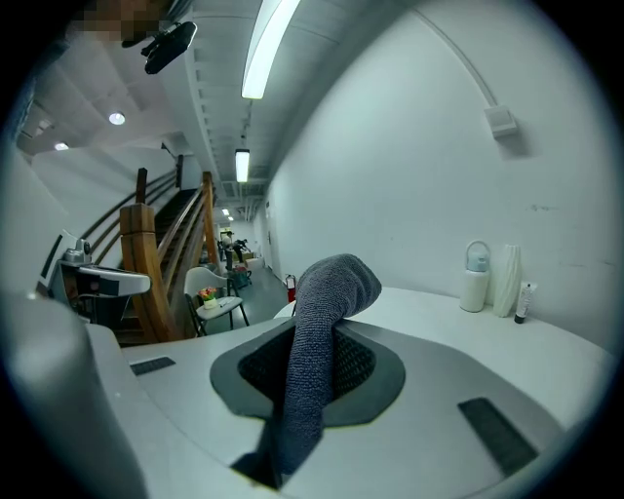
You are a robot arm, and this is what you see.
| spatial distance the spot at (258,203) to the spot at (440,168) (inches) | 170.8 |
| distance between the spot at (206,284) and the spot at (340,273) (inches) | 64.8 |
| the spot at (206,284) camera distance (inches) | 50.4 |
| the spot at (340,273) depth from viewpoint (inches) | 4.1 |
